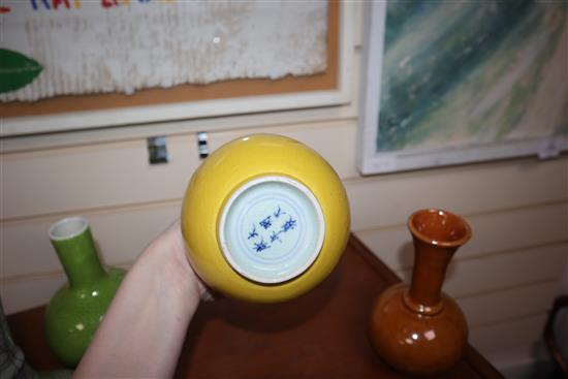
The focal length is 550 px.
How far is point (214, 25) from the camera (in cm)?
74.2
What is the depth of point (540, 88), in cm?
90.6
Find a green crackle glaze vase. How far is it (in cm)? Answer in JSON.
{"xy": [77, 291], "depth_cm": 67.7}
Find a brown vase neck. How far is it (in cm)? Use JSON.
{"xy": [433, 255], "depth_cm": 61.3}
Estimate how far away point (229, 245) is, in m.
0.513
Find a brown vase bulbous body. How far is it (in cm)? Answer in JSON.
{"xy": [417, 334], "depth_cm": 62.9}
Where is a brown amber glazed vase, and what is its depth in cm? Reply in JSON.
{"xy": [423, 303], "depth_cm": 64.1}
